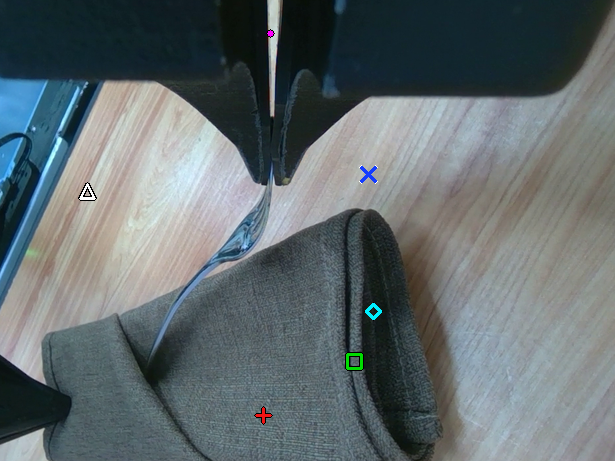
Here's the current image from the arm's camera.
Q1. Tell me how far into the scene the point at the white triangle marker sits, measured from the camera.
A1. around 0.359 m

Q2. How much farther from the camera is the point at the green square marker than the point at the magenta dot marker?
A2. around 0.064 m

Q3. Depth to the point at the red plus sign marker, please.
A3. around 0.170 m

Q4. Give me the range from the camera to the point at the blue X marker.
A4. around 0.185 m

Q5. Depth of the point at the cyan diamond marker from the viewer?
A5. around 0.147 m

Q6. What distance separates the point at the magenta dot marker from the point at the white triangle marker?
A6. around 0.339 m

